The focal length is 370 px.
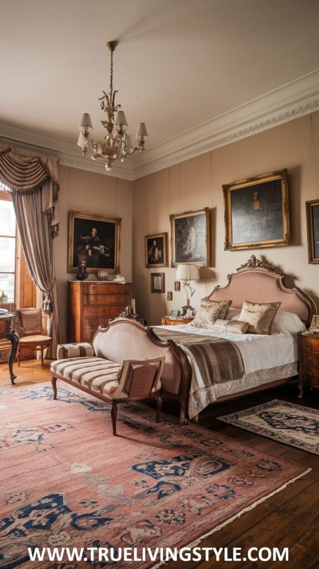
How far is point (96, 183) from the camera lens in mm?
7395

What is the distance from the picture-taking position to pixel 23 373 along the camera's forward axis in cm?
561

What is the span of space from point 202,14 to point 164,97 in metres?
1.63

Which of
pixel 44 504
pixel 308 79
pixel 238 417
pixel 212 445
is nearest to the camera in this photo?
pixel 44 504

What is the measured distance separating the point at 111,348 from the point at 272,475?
7.71 ft

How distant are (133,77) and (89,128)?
136cm

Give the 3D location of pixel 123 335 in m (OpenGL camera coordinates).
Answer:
(-0.41, -0.58, -4.18)

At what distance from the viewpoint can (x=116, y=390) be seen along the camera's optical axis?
3.14m

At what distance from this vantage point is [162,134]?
6.54 m

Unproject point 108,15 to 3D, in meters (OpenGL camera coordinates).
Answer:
(-0.51, 2.68, -3.68)

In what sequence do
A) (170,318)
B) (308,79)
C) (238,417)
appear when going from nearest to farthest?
(238,417) → (308,79) → (170,318)

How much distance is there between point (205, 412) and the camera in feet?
12.4

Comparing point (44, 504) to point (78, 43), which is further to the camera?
point (78, 43)

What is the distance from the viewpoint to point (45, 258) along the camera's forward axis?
6.55m

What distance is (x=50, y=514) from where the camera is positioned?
6.79 feet

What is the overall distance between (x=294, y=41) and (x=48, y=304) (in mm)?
5172

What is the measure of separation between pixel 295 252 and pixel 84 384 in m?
3.23

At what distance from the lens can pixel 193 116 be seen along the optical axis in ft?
19.3

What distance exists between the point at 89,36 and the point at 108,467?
4.21m

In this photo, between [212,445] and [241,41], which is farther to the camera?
[241,41]

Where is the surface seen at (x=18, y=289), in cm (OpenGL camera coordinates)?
(-254, -9, -663)

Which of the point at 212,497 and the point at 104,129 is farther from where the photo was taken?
the point at 104,129

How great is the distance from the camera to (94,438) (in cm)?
312
